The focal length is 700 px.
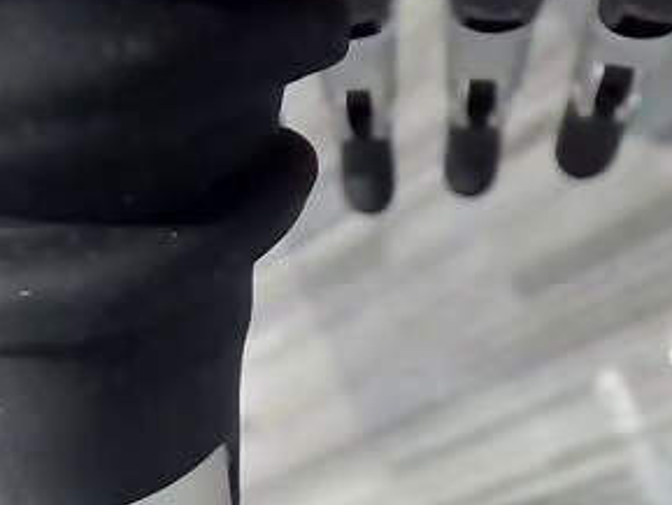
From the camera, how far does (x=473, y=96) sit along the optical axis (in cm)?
15.0

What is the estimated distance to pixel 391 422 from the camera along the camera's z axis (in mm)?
672

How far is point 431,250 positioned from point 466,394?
138mm

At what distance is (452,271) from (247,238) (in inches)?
23.58

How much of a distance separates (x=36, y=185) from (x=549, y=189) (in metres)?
0.58

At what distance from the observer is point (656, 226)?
54.1cm

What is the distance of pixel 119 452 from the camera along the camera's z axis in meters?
0.07

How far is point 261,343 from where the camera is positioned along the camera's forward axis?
2.535 ft

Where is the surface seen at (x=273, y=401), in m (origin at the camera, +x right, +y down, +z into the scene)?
(-0.065, 0.159, 0.759)

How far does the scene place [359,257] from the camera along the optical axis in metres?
0.71

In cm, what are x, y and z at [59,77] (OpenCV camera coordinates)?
(-1.8, -1.1, 4.8)

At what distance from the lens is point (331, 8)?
0.182 feet

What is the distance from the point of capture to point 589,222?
572 millimetres

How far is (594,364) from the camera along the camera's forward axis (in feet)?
1.85

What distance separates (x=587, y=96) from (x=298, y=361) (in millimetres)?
596

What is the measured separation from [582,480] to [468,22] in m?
0.54

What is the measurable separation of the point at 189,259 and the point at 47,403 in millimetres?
19

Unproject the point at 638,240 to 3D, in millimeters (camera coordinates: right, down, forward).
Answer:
(246, -10, 549)
